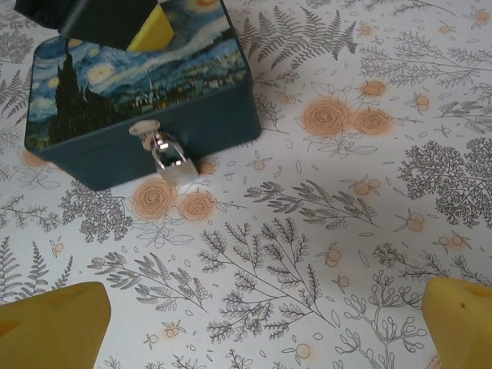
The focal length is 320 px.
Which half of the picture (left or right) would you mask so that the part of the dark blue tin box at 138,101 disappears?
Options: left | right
left
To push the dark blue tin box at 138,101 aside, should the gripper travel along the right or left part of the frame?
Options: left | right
left
